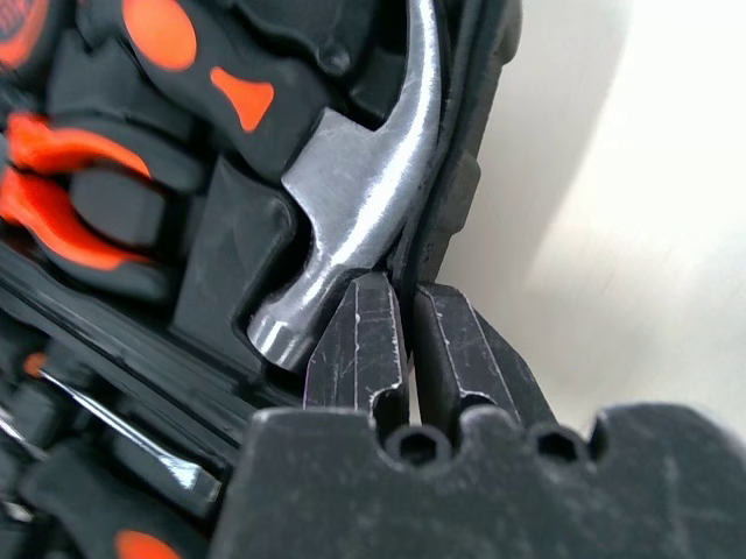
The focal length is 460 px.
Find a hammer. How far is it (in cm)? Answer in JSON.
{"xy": [356, 177], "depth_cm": 10.5}
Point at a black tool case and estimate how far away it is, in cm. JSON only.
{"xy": [188, 375], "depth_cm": 14.0}
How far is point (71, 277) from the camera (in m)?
0.169
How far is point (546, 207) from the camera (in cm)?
13.2
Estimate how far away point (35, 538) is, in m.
0.157
